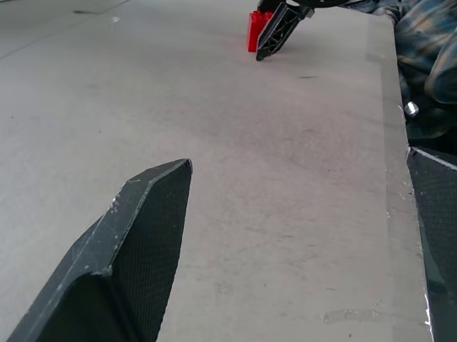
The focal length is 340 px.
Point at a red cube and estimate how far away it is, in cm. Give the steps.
Location: (255, 29)
Edges: (247, 45), (262, 11)
Span in the image = √((262 - 247)² + (45 - 11)²) = 37 px
Real span ≈ 4.1 cm
Distance = focal length × real span / span in the image = 340 × 4.1 / 37 = 37.7 cm
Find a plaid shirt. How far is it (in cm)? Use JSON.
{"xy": [447, 47], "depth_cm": 70.8}
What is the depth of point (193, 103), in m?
0.288
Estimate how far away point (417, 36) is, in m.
0.801
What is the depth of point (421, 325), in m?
0.164
